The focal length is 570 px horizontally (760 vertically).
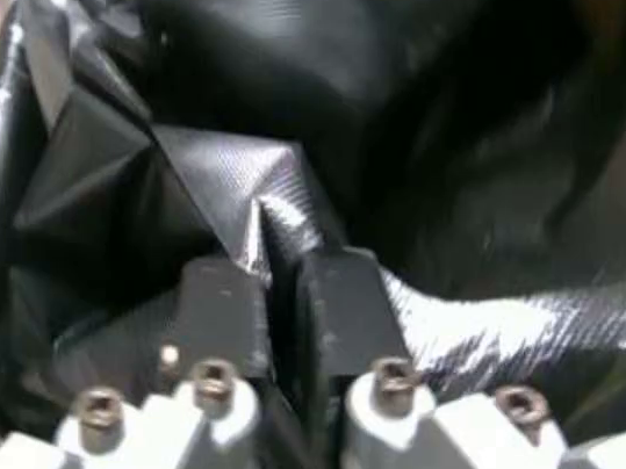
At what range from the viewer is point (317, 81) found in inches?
5.79

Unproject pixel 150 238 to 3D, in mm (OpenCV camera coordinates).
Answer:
(-45, 1, 152)

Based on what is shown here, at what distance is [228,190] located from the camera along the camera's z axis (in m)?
0.138

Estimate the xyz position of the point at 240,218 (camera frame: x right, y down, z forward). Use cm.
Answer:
(-1.8, -0.3, 13.5)

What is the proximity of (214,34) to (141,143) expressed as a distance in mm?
29

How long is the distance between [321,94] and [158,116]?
4.6 centimetres

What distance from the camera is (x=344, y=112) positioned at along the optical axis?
14.8 cm

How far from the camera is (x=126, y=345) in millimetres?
145

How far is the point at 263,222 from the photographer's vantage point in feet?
0.443

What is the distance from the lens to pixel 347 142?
15.0 centimetres

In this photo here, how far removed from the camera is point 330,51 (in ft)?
0.484

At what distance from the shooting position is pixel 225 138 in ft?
0.474

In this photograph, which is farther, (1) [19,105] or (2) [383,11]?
(1) [19,105]

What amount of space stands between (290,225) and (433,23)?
0.186 feet

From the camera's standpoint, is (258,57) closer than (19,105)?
Yes

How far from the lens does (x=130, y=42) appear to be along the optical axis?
15.8cm

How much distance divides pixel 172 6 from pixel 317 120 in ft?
0.153

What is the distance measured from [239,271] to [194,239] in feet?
0.071

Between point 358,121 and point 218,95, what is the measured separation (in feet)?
0.123

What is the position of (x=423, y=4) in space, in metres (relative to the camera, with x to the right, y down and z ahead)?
(0.027, -0.044, 0.152)
